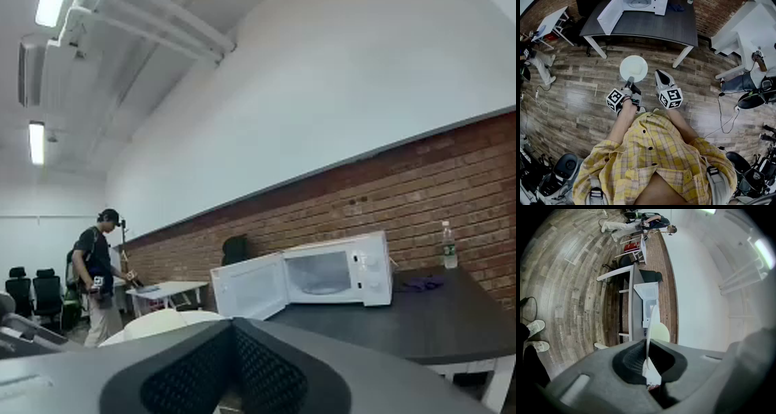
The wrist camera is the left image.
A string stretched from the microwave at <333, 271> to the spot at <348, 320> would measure 42 cm.
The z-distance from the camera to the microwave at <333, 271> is 105 cm.
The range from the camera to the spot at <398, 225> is 107 cm.
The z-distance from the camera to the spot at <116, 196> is 358 cm.
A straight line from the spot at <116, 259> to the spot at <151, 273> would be 133 cm long.
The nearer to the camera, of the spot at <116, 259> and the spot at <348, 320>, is the spot at <348, 320>.
